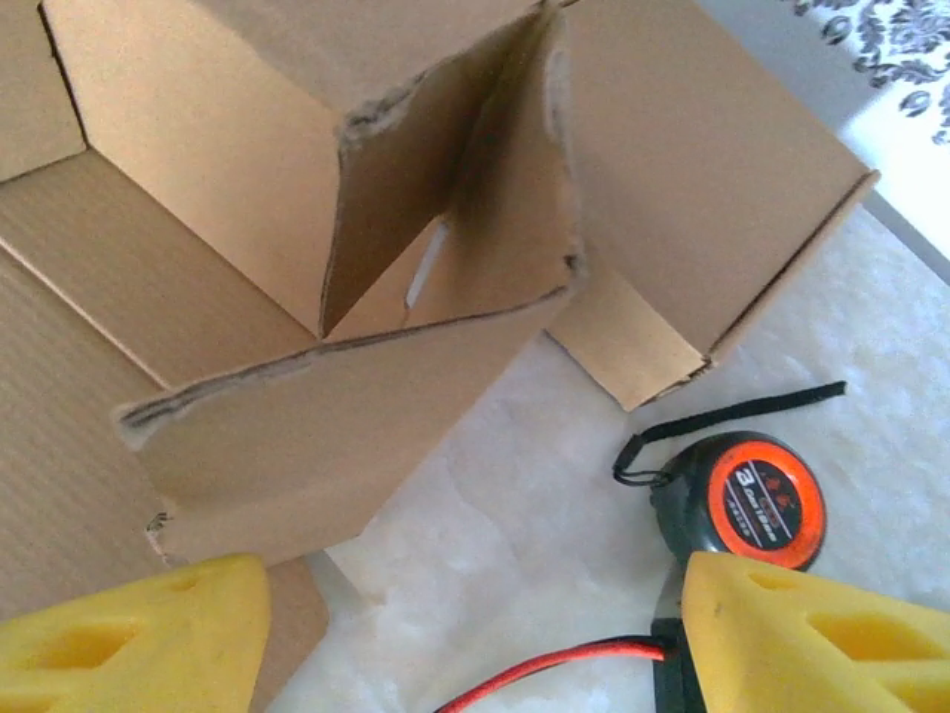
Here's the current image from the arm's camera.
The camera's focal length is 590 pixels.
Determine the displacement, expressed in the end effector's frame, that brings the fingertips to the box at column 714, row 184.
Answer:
It's 9.6 centimeters right, 3.5 centimeters up and 17.1 centimeters forward.
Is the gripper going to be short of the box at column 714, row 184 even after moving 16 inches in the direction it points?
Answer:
no
